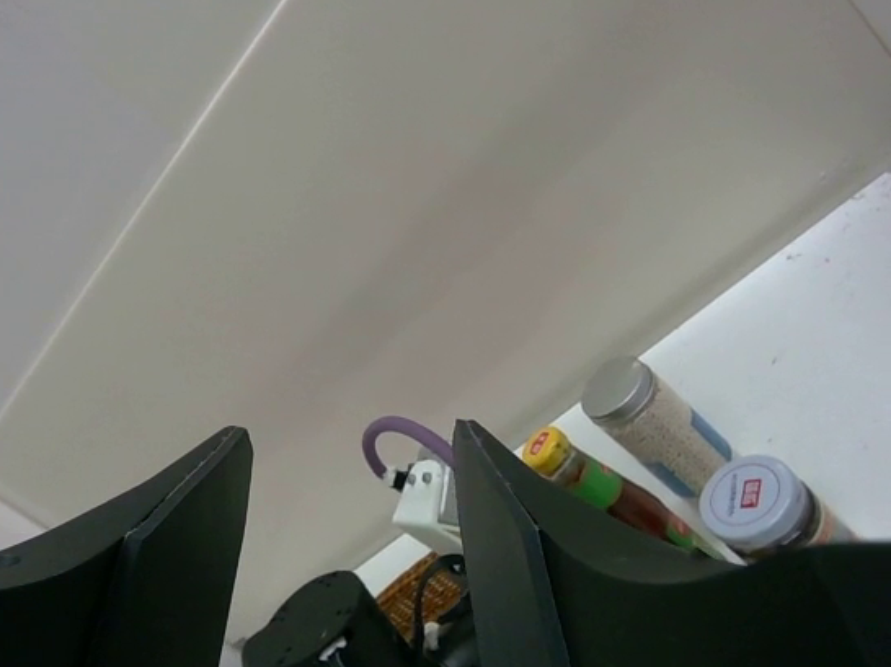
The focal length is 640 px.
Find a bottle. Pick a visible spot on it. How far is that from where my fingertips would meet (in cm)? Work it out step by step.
Where the fingertips would meet: pixel (350, 438), depth: about 14.9 cm
Bottle: pixel (635, 406), depth: about 46.2 cm
Ahead = object depth - fingertip depth = 46.2 - 14.9 = 31.3 cm
Right of the fingertips: about 19.6 cm
Down from the fingertips: about 1.8 cm
Total distance = sqrt(ahead^2 + right^2 + down^2) = sqrt(31.3^2 + 19.6^2 + 1.8^2) = 37.0 cm
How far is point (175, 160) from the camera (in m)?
0.703
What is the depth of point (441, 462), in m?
0.330
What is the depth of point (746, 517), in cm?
38.8
